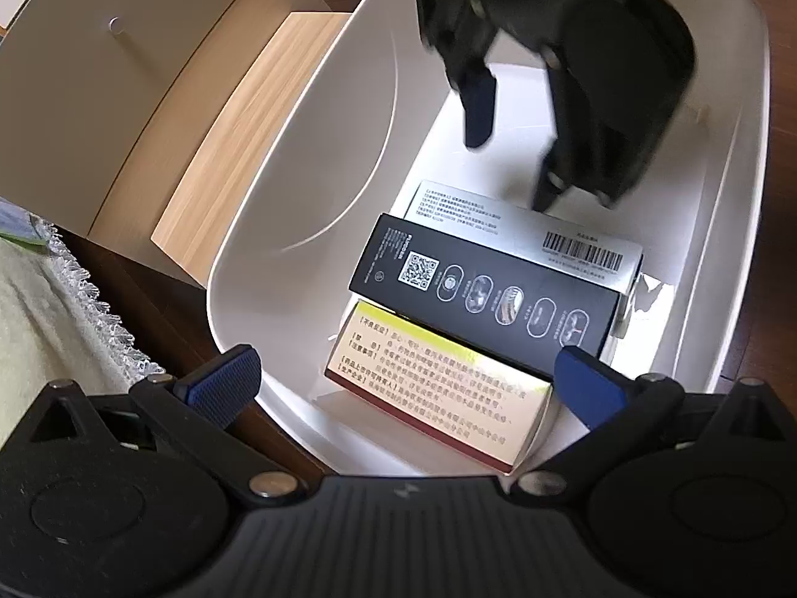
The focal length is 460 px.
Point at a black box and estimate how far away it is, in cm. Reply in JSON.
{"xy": [484, 297], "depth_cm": 19.8}
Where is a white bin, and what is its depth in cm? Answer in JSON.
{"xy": [745, 186], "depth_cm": 15.3}
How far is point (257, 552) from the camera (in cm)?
4.4
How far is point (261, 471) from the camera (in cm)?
6.3
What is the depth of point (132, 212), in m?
0.435
